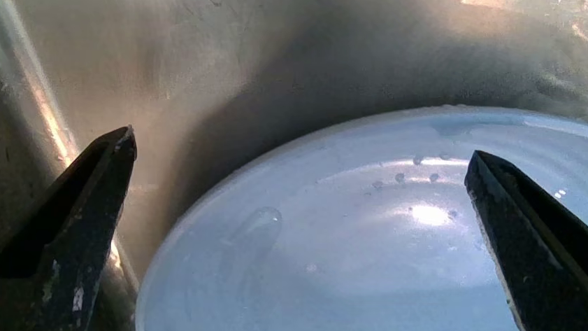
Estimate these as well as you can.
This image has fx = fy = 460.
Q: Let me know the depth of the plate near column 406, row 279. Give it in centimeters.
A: 17.2 cm
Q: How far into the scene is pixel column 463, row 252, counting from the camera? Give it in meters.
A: 0.165 m
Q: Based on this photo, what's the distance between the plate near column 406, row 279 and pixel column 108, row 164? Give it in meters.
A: 0.119 m
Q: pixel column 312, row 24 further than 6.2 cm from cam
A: Yes
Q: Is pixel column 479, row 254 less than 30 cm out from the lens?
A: Yes
